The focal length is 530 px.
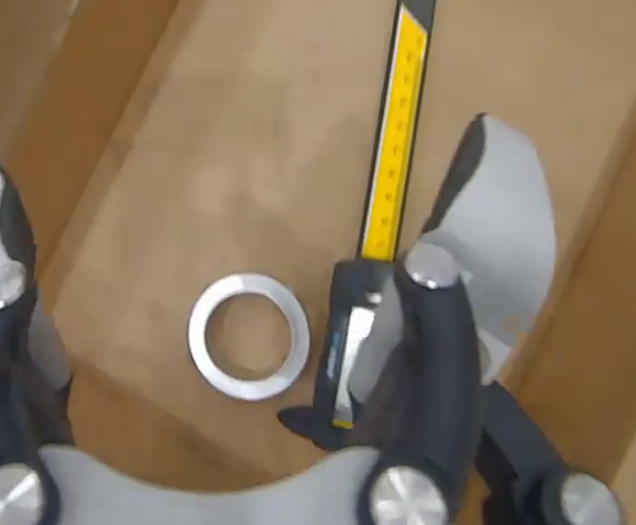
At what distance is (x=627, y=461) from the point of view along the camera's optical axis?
0.172 m

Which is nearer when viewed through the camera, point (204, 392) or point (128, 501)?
point (128, 501)

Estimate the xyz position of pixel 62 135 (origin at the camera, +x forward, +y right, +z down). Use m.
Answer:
(0.192, -0.100, -0.048)

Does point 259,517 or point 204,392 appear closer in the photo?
point 259,517

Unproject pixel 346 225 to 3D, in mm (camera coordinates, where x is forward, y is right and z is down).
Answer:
(231, 12, -16)

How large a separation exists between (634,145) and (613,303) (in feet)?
0.223

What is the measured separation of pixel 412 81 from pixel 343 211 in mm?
61

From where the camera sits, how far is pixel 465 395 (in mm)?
80

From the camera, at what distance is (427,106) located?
0.745 feet

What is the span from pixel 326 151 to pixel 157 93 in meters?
0.081

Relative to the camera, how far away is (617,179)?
226 millimetres

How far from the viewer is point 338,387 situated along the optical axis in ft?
0.732

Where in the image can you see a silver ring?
[247,335]

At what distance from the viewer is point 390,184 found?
0.223m

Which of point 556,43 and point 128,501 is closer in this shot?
point 128,501

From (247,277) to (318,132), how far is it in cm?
6.9

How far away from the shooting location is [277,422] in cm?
23.8

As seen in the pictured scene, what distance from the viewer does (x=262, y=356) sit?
23.6 cm

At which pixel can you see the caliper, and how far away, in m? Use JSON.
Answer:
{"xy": [401, 90], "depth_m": 0.220}
